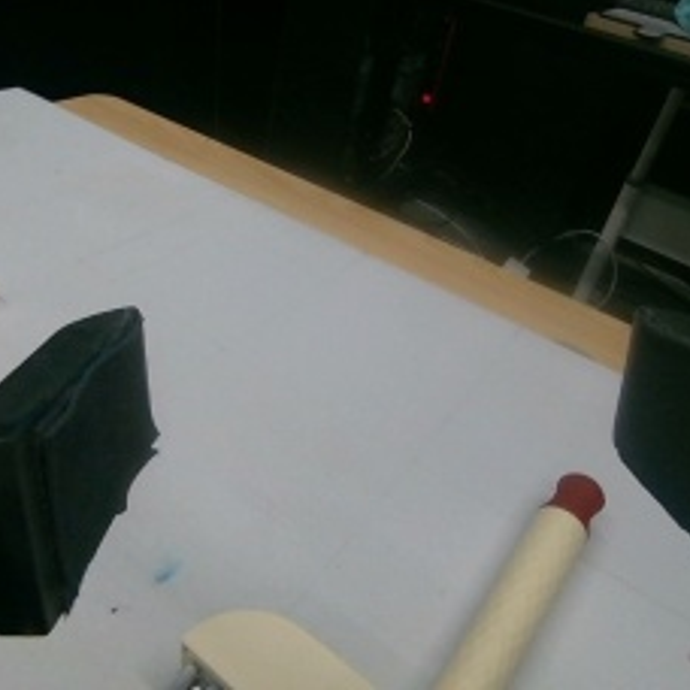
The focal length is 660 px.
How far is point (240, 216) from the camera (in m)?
0.48
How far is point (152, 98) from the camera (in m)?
1.38
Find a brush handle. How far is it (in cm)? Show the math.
Pixel: (476, 661)
Endpoints: (501, 576), (549, 603)
Size in the image = √((549 - 501)² + (603 - 576)²) = 55 px
True size ≈ 2.0 cm
Depth = focal length · true size / size in the image = 660 · 2.0 / 55 = 24.0 cm
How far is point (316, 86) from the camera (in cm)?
160.7
